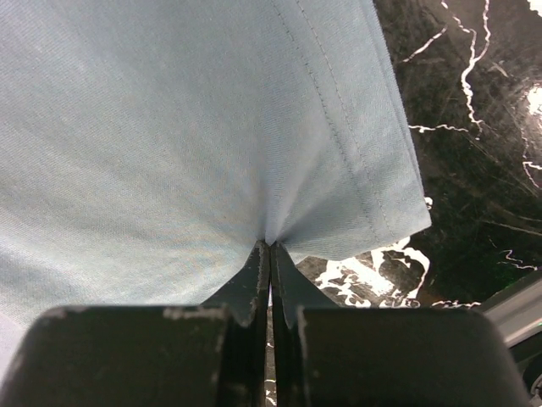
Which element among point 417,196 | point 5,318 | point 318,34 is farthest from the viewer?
point 5,318

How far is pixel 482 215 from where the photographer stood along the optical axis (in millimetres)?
151

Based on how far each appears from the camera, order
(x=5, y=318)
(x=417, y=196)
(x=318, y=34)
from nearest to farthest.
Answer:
(x=318, y=34) → (x=417, y=196) → (x=5, y=318)

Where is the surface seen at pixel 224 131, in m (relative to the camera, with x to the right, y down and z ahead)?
(-0.018, -0.028, 0.122)

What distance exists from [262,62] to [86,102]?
0.062 meters

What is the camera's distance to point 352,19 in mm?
104

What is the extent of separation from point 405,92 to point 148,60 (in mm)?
89

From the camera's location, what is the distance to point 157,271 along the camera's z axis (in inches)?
6.13

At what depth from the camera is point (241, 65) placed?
4.32 inches

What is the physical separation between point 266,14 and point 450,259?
0.140 meters

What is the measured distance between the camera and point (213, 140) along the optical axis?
12.3 centimetres

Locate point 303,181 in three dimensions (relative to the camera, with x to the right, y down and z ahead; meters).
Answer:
(0.012, -0.011, 0.135)

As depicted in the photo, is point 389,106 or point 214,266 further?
point 214,266

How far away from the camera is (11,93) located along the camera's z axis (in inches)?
4.31

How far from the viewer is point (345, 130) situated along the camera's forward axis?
125 millimetres

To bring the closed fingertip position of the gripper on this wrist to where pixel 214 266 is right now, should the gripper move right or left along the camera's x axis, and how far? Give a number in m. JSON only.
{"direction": "left", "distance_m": 0.026}

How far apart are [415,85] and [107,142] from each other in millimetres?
113

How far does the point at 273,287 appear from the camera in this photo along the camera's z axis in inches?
3.76

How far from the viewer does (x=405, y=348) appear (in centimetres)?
3.1

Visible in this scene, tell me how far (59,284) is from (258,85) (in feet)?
0.430

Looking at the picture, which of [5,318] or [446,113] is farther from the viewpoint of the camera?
[5,318]

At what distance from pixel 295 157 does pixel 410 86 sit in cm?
4.8

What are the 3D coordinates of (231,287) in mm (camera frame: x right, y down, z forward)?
(-12, 22, 93)

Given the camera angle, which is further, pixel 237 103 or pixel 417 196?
pixel 417 196

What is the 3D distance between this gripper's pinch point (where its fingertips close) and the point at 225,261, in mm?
23

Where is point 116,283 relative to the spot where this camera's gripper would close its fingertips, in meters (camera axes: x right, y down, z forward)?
(-0.074, 0.017, 0.009)

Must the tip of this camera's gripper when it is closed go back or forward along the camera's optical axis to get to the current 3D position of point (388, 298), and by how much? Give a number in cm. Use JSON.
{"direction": "forward", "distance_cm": 2.9}
